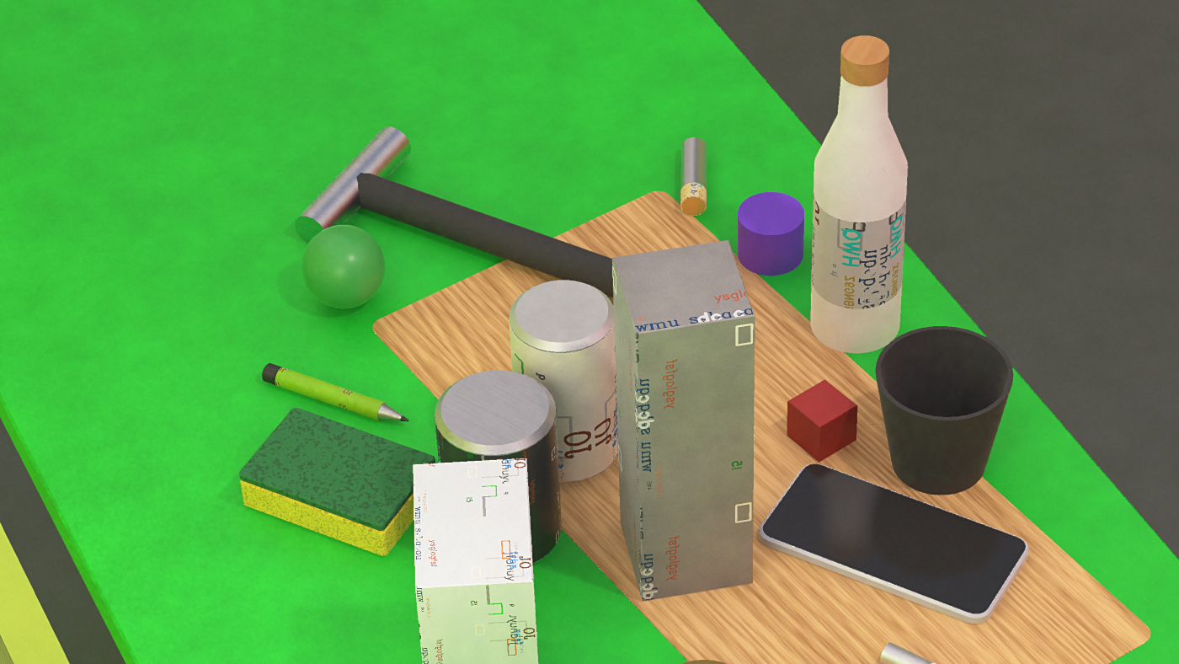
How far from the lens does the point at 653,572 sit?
78.64 inches

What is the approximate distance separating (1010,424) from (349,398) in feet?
1.41

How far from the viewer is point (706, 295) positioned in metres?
1.88

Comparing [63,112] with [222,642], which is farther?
[63,112]

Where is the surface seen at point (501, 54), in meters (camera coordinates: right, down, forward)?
(-0.065, -0.206, 2.423)

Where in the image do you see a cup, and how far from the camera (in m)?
(941, 405), 2.104 m

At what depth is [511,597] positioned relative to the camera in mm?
1824

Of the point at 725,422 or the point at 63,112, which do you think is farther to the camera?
the point at 63,112

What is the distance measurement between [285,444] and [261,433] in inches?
2.16

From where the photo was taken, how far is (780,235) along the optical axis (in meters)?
2.21

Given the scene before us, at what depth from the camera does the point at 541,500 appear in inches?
78.90

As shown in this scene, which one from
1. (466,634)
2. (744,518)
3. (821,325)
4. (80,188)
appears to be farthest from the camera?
(80,188)

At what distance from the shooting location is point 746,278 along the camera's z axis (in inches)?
87.84

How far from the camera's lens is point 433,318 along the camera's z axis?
2.21m

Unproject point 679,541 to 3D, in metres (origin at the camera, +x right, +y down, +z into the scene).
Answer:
(0.055, 0.127, 1.983)

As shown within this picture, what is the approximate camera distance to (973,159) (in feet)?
11.05

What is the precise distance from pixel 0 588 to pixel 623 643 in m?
0.70

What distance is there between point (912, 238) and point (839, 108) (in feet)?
4.02

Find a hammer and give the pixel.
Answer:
[443,216]
